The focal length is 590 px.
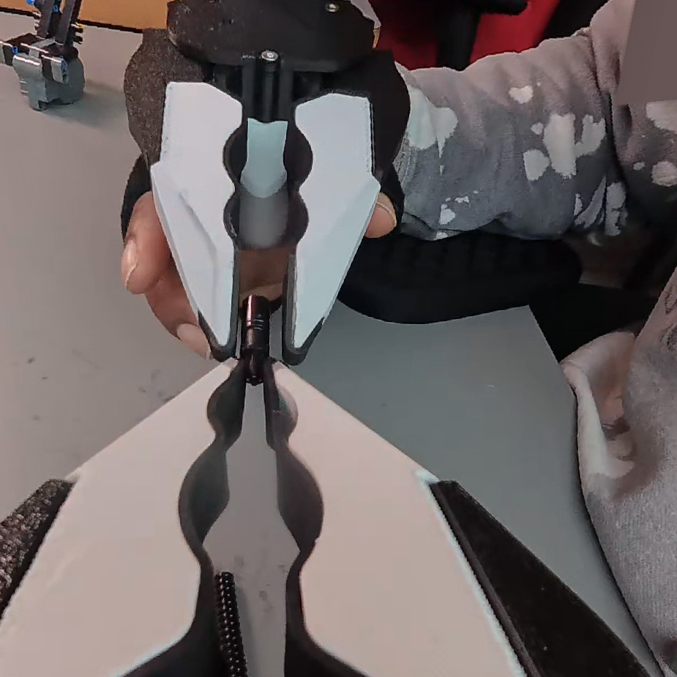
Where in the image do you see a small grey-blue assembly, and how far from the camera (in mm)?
(49, 55), 420 mm

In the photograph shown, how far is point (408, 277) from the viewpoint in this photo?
13.37 inches

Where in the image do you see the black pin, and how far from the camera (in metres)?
[254,336], 0.150 metres

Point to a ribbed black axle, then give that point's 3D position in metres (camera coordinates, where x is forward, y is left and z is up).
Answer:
(239, 663), at (0.171, 0.031, -0.105)

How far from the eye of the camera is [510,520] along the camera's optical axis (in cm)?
24.7

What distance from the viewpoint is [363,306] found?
335 millimetres

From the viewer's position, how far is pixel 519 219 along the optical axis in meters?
0.390

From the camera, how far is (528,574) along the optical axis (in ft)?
0.262

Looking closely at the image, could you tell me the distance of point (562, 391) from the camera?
1.055ft

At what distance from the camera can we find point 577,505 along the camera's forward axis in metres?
0.264
